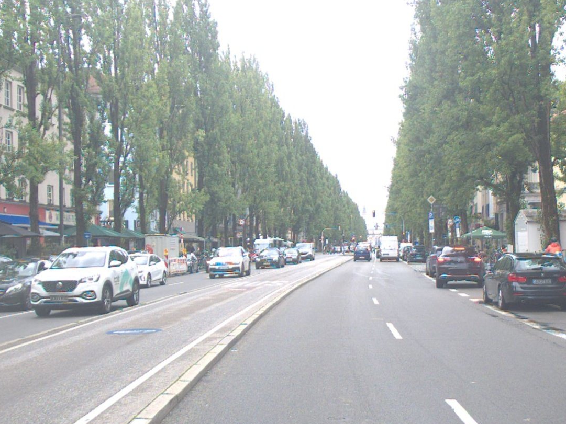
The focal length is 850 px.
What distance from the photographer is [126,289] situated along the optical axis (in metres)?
23.2

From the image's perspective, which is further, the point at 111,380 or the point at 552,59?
the point at 552,59

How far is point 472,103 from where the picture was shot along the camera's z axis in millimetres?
42331

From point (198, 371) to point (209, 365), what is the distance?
18.8 inches

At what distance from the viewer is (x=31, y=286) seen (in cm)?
2470

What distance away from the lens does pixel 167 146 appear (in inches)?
2907

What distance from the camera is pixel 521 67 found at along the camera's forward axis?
4263cm

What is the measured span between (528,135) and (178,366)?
31.7m

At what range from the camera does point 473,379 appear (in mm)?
9788

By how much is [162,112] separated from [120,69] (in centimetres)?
590

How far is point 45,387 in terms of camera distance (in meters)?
9.19

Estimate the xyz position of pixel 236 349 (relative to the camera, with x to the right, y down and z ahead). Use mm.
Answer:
(-690, 1956, 12586)

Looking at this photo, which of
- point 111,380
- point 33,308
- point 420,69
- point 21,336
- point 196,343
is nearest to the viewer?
point 111,380

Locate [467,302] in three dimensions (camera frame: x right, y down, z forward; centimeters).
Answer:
(517, 242, 2342)

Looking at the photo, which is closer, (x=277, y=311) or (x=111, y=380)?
(x=111, y=380)

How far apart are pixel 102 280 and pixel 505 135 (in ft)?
73.8

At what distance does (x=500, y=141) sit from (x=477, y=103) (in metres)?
4.41

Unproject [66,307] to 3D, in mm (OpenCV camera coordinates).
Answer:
(-5406, 2278, 21285)

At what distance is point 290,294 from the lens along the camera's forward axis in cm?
2673

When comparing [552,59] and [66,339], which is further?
[552,59]

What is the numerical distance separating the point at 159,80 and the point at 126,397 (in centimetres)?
6017

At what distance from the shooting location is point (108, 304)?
71.1 feet

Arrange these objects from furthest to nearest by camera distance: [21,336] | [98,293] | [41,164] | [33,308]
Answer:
[41,164] → [33,308] → [98,293] → [21,336]
